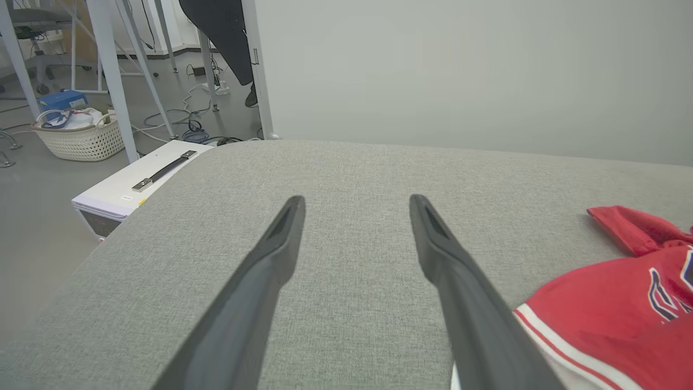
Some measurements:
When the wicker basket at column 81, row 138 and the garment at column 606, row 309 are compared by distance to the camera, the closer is the garment.
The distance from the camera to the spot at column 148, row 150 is 43.5 in.
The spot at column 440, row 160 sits 15.6 in from the camera.
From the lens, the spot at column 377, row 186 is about 13.0 in away.
